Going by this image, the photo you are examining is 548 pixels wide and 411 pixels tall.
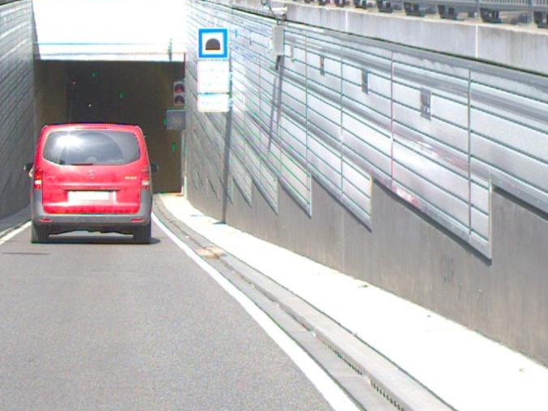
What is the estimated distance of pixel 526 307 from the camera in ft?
58.3

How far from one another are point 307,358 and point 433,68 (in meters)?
5.33

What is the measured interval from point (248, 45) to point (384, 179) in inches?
1058

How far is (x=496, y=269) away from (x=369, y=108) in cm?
969

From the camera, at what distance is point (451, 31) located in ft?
72.0

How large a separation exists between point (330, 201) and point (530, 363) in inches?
687

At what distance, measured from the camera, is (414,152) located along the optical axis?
2434 centimetres

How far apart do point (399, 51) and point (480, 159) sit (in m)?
5.78

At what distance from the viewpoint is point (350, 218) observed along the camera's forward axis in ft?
103

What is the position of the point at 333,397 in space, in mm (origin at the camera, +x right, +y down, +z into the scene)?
(321, 1044, 15260)

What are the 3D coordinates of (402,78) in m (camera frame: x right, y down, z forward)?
(1.18, -1.15, 25.45)

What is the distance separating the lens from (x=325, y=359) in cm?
1785

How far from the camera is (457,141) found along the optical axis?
21207mm

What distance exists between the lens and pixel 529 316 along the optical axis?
1738cm

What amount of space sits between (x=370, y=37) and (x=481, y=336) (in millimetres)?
9950

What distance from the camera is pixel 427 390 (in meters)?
15.6

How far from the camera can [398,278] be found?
2575 cm

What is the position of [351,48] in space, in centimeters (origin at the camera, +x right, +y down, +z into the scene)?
(87, -176, 3110)
